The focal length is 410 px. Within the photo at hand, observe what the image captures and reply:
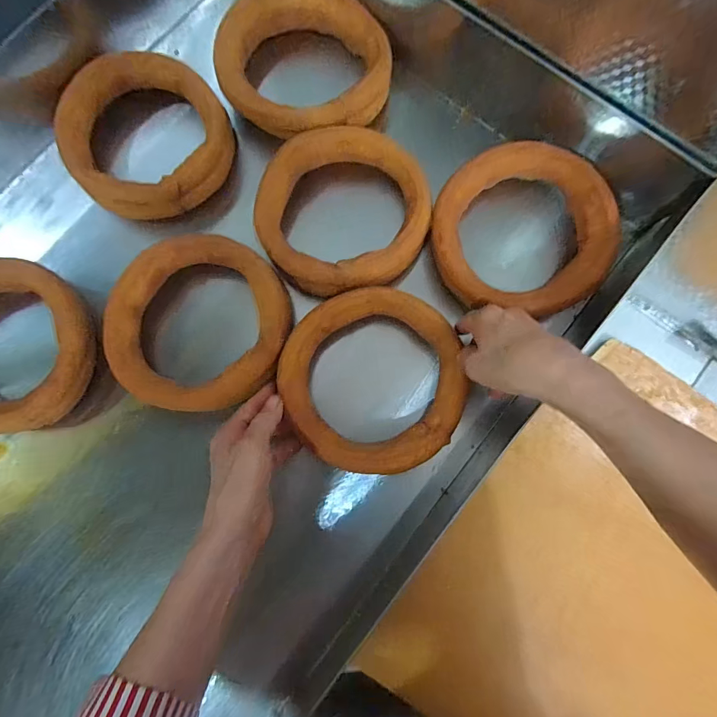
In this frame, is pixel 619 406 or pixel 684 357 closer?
pixel 619 406

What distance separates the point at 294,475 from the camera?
1.471 feet

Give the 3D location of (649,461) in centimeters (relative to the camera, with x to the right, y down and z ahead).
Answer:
(17.6, 6.2, 25.0)

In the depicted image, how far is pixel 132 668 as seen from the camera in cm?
25.7

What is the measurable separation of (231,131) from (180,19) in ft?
0.638

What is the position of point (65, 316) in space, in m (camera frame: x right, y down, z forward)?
(-0.309, -0.044, 0.434)

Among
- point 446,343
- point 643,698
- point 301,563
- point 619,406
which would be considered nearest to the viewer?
point 619,406

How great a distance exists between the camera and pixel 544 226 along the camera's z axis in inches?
19.50

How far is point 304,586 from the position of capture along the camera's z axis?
0.438 meters

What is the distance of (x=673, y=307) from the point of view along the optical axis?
54.6 cm

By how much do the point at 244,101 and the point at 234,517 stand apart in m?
0.434

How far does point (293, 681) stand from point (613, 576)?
0.384 meters

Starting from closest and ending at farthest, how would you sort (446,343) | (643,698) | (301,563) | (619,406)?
(619,406) < (446,343) < (301,563) < (643,698)

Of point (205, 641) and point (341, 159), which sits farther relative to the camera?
point (341, 159)

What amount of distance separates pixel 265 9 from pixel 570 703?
870 millimetres

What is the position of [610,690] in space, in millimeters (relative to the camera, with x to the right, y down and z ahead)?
(296, 390, 484)

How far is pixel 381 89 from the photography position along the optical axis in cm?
47.4

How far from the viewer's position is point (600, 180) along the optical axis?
416 mm

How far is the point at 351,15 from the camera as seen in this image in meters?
0.469

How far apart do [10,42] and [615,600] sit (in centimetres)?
93.0

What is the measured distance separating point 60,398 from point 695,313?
74.6 centimetres

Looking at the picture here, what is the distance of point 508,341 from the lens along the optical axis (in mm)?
305
